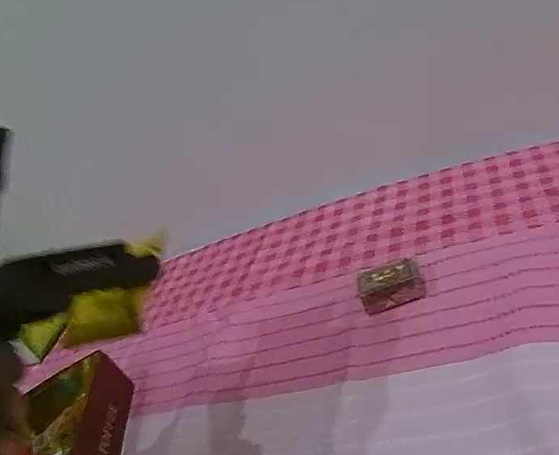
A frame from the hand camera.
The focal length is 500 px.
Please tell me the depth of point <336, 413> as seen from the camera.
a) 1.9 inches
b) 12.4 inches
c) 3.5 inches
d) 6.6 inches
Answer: b) 12.4 inches
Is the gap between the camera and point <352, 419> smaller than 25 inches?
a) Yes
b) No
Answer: a) Yes
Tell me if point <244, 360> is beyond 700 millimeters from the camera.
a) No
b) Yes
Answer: a) No
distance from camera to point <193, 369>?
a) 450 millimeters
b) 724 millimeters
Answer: a) 450 millimeters
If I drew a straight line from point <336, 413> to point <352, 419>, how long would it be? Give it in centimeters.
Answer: 1.6 centimeters
